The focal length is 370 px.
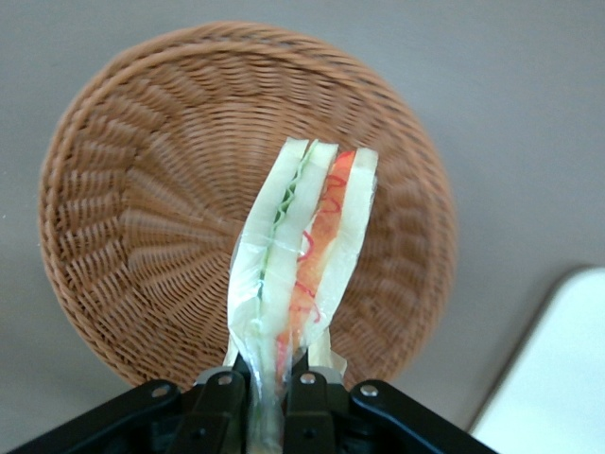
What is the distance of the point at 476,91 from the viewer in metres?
0.269

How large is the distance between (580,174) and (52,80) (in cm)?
41.7

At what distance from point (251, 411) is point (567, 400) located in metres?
0.341

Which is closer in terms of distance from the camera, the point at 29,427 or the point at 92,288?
the point at 92,288

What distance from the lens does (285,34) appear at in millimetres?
214

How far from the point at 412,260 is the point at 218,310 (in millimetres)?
167

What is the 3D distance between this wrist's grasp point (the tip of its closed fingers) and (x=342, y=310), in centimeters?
14.7

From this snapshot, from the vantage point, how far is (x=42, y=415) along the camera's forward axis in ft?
1.223

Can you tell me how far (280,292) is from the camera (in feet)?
0.459

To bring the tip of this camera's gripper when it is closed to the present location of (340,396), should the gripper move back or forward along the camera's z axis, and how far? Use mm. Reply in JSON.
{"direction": "back", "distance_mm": 49}

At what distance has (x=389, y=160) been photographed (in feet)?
0.820

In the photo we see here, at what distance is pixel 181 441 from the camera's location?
83mm

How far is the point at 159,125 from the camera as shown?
274mm

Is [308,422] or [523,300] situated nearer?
[308,422]

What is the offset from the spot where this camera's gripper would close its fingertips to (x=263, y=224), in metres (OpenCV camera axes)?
(-0.005, -0.055, -0.011)

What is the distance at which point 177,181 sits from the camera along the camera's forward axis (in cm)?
28.6

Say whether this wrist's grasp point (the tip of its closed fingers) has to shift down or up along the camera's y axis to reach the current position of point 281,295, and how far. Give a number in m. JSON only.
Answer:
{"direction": "up", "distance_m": 0.028}

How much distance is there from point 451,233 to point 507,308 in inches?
4.95

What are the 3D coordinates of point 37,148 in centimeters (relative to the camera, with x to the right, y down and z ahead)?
(-22.1, -6.9, 30.0)

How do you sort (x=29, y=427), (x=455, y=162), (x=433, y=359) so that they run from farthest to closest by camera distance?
(x=29, y=427) → (x=433, y=359) → (x=455, y=162)

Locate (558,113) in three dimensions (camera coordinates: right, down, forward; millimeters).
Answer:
(187, -88, 270)

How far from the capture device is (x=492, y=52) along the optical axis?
0.262 meters

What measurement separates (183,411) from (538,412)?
35.6 cm

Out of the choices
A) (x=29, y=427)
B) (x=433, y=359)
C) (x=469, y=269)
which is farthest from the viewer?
(x=29, y=427)

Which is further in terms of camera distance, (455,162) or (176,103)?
(455,162)

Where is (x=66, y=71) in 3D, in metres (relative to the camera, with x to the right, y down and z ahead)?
(-0.185, -0.125, 0.283)

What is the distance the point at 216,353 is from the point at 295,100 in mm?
222
